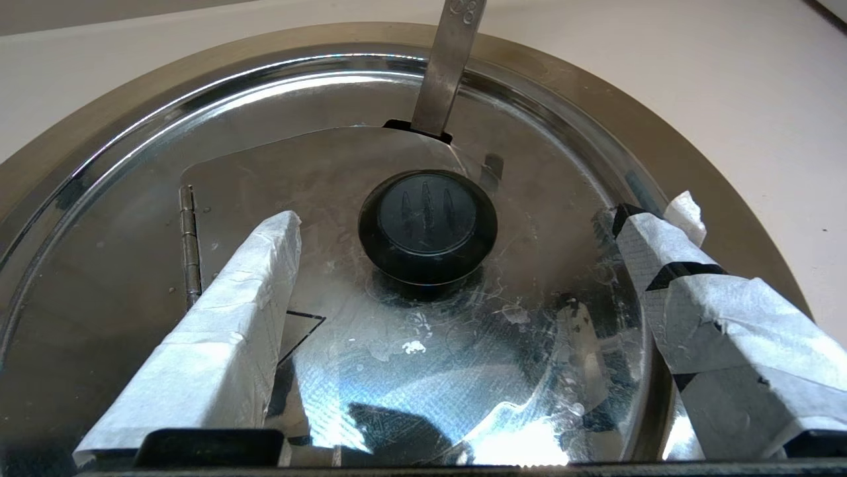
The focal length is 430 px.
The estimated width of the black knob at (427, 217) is 4.4 cm.
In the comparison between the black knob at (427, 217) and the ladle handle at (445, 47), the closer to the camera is the black knob.
